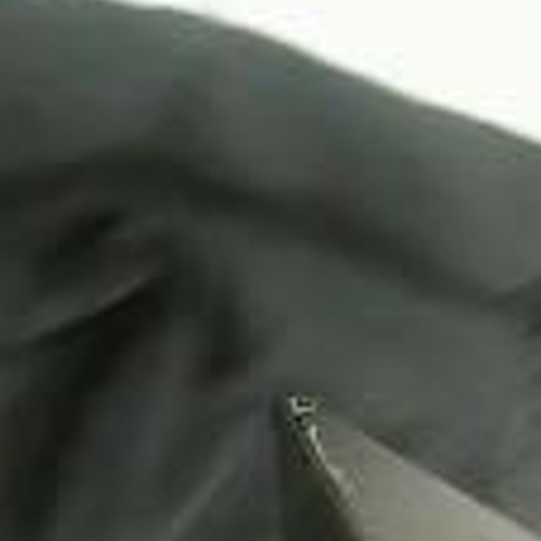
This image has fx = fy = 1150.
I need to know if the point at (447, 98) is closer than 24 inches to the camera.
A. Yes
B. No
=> A
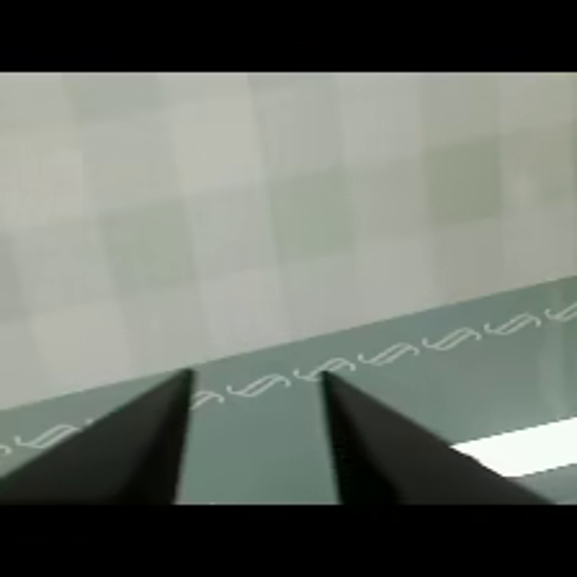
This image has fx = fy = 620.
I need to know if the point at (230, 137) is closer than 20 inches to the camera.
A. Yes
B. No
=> A
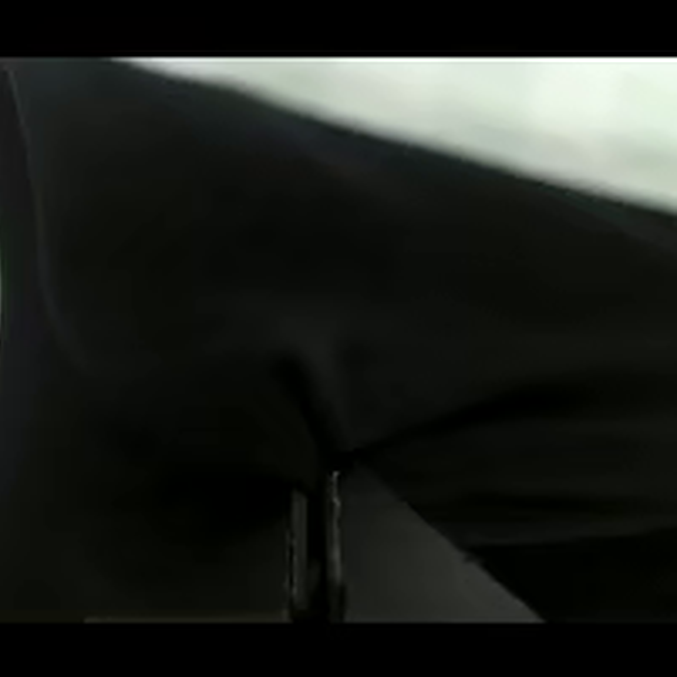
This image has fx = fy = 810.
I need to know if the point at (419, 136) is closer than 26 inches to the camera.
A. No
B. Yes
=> B
